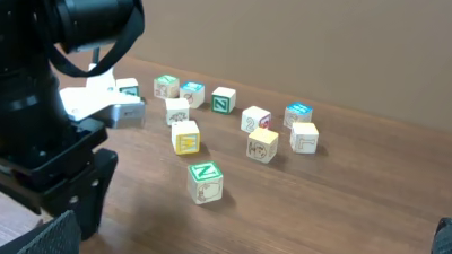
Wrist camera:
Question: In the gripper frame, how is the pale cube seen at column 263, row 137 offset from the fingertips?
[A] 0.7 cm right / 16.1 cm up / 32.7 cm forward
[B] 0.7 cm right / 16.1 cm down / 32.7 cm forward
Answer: B

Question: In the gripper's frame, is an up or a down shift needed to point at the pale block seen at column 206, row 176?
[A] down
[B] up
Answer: A

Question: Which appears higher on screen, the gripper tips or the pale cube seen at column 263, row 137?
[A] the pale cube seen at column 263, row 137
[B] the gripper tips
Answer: A

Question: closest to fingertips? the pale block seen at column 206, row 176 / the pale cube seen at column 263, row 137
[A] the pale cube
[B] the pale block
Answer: B

